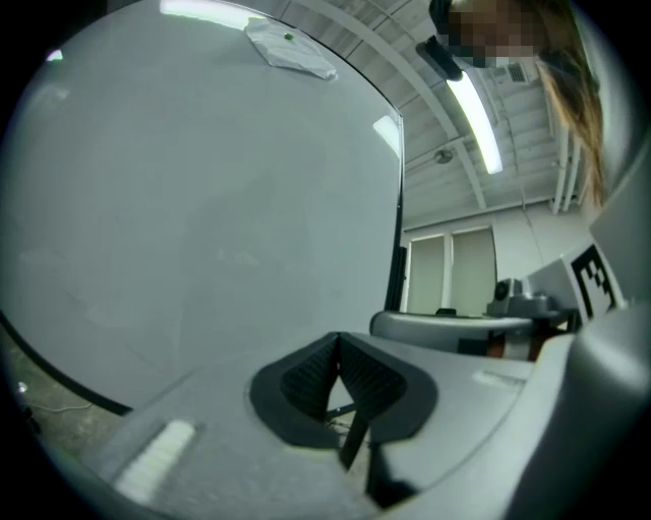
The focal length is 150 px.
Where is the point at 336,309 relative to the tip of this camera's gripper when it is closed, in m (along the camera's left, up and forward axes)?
(-0.001, -0.010, 0.076)

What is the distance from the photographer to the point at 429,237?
2.603 metres

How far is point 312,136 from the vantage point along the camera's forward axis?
0.180m

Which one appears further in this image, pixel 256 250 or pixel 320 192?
pixel 320 192

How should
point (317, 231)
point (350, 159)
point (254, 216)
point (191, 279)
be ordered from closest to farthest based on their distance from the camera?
point (191, 279) → point (254, 216) → point (317, 231) → point (350, 159)

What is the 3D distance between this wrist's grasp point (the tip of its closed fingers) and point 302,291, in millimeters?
65

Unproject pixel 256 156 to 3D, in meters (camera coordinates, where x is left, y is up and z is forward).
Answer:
(0.077, 0.109, 0.136)

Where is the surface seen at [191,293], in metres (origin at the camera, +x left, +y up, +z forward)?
(0.113, -0.028, 0.099)

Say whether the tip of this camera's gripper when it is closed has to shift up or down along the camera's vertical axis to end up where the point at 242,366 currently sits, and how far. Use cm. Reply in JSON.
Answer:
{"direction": "down", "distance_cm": 4.7}

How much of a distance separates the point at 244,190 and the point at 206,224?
0.048 m

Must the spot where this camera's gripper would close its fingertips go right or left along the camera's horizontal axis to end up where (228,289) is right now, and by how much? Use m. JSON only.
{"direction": "left", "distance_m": 0.096}

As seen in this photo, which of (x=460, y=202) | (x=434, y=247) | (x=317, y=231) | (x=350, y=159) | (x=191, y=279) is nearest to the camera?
(x=191, y=279)

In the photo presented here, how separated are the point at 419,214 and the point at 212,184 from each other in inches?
124.05

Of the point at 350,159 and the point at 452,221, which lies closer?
the point at 350,159

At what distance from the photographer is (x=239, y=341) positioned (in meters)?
0.117

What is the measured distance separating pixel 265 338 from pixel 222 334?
4.1 cm

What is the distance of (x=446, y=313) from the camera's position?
5.881 feet

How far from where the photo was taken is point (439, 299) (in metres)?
2.175

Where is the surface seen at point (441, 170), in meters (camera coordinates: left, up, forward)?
(-1.439, 1.139, 1.533)

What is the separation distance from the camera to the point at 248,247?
5.14 inches

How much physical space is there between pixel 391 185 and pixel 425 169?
2010 millimetres

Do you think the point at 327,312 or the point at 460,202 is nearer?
the point at 327,312

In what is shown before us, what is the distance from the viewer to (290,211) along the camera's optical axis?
15.7 cm

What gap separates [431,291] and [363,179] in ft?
9.191

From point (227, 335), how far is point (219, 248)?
7.7cm

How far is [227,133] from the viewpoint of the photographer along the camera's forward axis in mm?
116

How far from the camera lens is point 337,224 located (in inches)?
7.65
